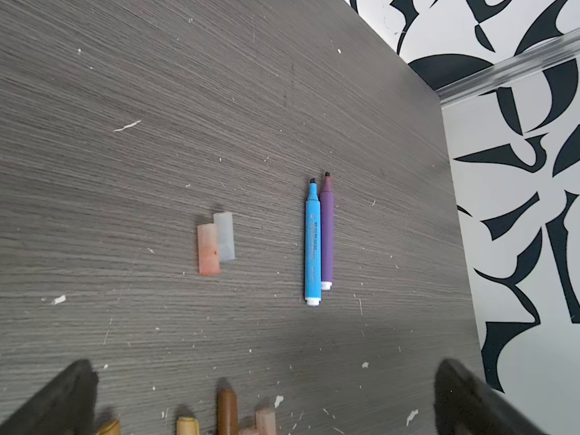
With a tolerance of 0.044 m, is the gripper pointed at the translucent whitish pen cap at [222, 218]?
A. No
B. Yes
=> A
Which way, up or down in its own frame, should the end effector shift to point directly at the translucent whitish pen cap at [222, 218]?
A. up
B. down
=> B
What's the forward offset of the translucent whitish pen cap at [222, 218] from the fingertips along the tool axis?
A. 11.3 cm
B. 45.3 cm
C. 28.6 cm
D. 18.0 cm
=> D
